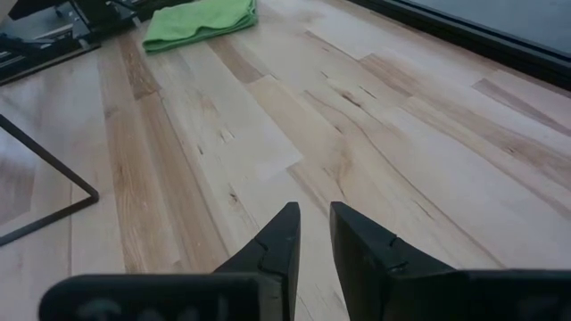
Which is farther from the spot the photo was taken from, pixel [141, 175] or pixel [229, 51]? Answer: pixel [229, 51]
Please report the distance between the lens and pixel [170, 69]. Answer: approximately 0.431 m
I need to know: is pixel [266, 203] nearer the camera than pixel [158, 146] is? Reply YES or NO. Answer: YES
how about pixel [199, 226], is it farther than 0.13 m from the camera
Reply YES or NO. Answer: YES
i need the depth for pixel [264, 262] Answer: approximately 0.062 m
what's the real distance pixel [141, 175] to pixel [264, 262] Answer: approximately 0.276 m
